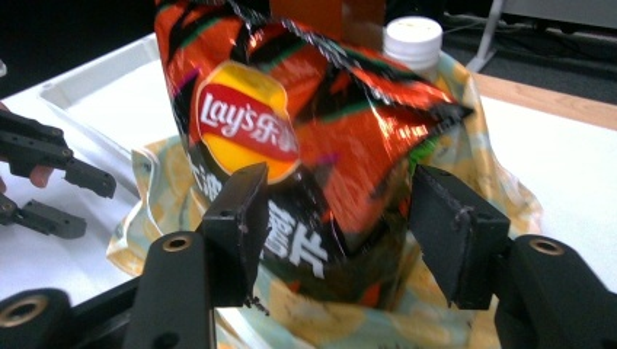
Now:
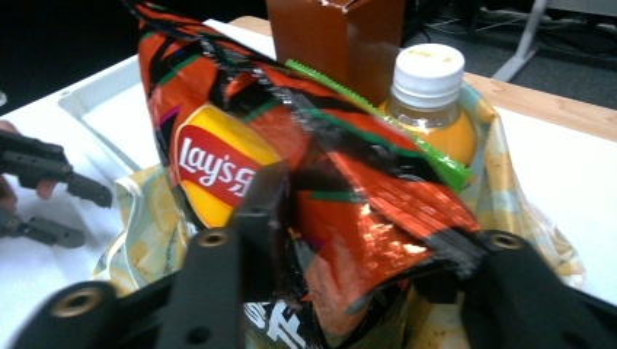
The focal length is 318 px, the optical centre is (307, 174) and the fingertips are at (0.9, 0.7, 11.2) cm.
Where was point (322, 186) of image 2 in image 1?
[336, 107]
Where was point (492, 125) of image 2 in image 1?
[466, 84]
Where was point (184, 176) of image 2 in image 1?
[205, 131]
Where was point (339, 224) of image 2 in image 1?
[355, 131]
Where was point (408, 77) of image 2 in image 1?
[396, 43]
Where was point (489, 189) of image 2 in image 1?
[466, 137]
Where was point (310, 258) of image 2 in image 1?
[326, 176]
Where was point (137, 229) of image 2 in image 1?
[155, 192]
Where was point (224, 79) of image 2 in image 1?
[247, 34]
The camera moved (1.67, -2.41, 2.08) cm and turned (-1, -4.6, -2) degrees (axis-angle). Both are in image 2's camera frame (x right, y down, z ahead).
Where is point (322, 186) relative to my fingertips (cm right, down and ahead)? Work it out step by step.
Same point in image 1: (336, 107)
Lens distortion: small
Without the rotation = (336, 107) rotated by (1, 4.6, 2) degrees = (365, 102)
Disparity in y = 102 − 186 = -84 px
Pixels from centre = 102 − 174 = -72 px
Depth = (focal length × move down − pixels from centre × move ahead) / disparity = (318 × (-2.41) − (-72) × 2.08) / (-84) = (-766.38 − (-149.76)) / (-84) = -616.62 / (-84) = 7.3 cm
Right of the camera = (x − centre x) × depth / focal length = (322 − 307) × 7.3 / 318 = 0.3 cm
Down from the camera = (y − centre y) × depth / focal length = (186 − 174) × 7.3 / 318 = 0.3 cm
Offset = (right, down, depth) − fingertips = (0.3, 0.3, 7.3) − (0.9, 0.7, 11.2) = (-0.6, -0.4, -3.9) cm
Between the fingers? maybe
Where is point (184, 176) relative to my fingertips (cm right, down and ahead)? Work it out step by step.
Same point in image 1: (205, 131)
Lens distortion: small
Without the rotation = (205, 131) rotated by (1, 4.6, 2) degrees = (234, 123)
Disparity in y = 123 − 176 = -53 px
Pixels from centre = 123 − 174 = -51 px
Depth = (focal length × move down − pixels from centre × move ahead) / disparity = (318 × (-2.41) − (-51) × 2.08) / (-53) = (-766.38 − (-106.08)) / (-53) = -660.3 / (-53) = 12.5 cm
Right of the camera = (x − centre x) × depth / focal length = (184 − 307) × 12.5 / 318 = -4.8 cm
Down from the camera = (y − centre y) × depth / focal length = (176 − 174) × 12.5 / 318 = 0.1 cm
Offset = (right, down, depth) − fingertips = (-4.8, 0.1, 12.5) − (0.9, 0.7, 11.2) = (-5.7, -0.6, 1.3) cm
Between the fingers? no
